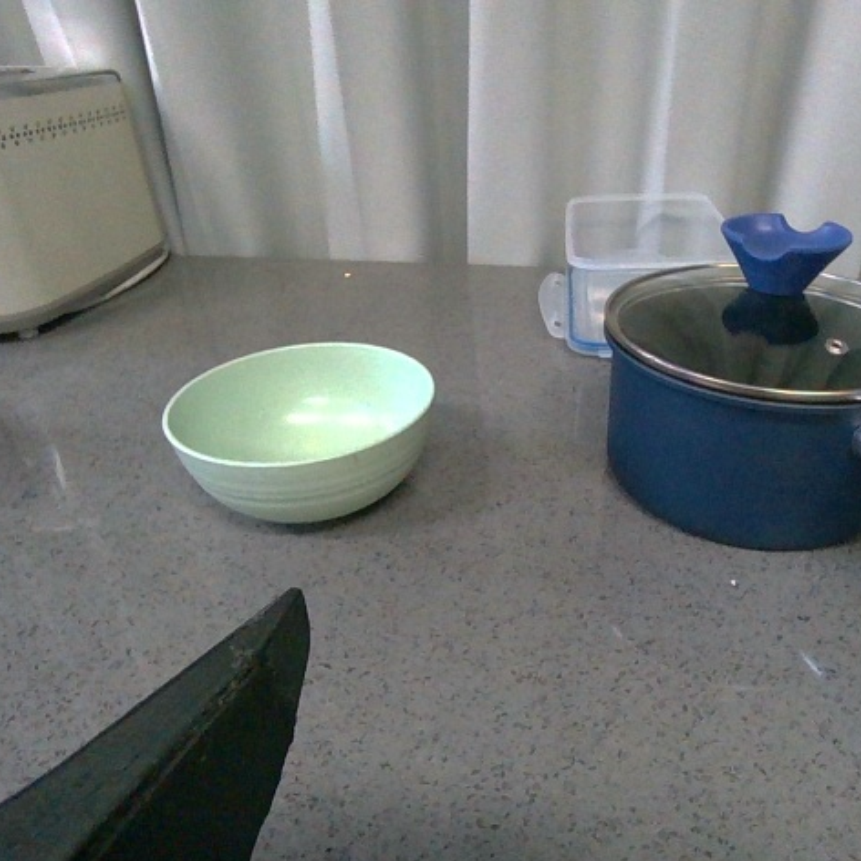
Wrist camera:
camera to the blue knob distance pls
Measure in cm. A rough figure will do. Leave out the unit. Answer: 33
Which is nearer the gripper, the pot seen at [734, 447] or the green bowl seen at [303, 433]? Answer: pot
Is the blue knob to your left, gripper-wise? Yes or no? Answer: no
